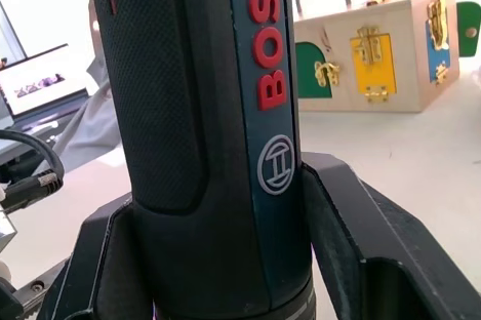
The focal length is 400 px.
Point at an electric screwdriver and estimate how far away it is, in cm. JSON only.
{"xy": [194, 2], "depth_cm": 6.0}
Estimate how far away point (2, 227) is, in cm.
12.9
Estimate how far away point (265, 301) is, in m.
0.080
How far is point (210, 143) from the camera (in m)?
0.066
